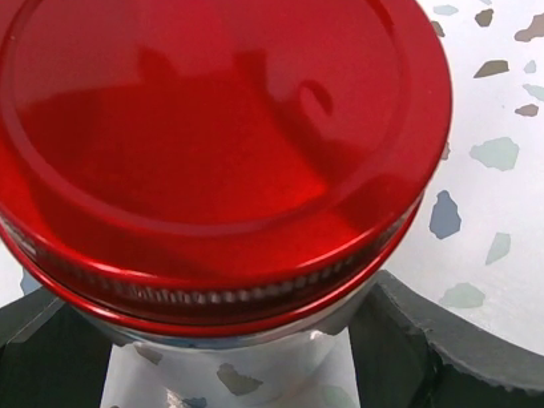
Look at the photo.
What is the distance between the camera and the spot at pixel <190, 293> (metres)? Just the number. 0.053
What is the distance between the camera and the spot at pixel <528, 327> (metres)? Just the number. 0.174
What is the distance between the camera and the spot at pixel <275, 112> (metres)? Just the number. 0.061
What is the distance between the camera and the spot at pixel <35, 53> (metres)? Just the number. 0.064
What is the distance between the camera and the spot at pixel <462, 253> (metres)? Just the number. 0.186
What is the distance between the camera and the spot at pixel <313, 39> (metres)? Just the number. 0.067
